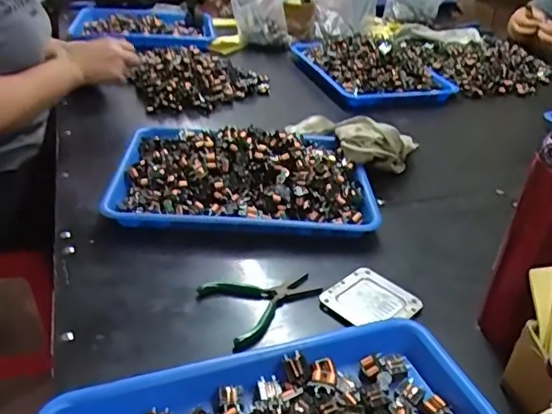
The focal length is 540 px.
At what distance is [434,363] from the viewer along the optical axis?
48.4 cm

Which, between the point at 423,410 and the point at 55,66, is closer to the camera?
the point at 423,410

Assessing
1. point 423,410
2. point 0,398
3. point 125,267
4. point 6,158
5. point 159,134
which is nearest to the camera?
point 423,410

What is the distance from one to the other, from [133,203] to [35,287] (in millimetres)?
522

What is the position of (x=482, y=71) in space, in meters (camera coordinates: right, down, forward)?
(0.442, -0.290, 1.161)

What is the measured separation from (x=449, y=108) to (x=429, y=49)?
0.919 feet

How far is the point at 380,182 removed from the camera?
78.8cm

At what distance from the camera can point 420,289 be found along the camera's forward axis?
0.585 meters

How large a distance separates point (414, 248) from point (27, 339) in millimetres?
1181

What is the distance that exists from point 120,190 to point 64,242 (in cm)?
10.1

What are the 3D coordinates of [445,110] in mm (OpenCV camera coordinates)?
(341, -194, 1086)

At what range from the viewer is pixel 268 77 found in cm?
111.3

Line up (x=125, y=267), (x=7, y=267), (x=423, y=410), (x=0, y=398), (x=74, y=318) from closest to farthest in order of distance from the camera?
(x=423, y=410)
(x=74, y=318)
(x=125, y=267)
(x=7, y=267)
(x=0, y=398)

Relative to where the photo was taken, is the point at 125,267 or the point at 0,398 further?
the point at 0,398

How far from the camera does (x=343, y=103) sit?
1036 millimetres

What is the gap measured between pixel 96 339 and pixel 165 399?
0.106 metres

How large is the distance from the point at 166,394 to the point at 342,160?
445 millimetres

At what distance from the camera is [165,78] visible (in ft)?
3.284

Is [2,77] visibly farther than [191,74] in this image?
No

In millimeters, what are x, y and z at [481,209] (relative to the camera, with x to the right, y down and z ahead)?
(273, 3, 719)

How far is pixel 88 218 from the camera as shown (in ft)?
2.099

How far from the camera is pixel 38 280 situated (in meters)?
1.041

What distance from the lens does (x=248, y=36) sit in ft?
4.232
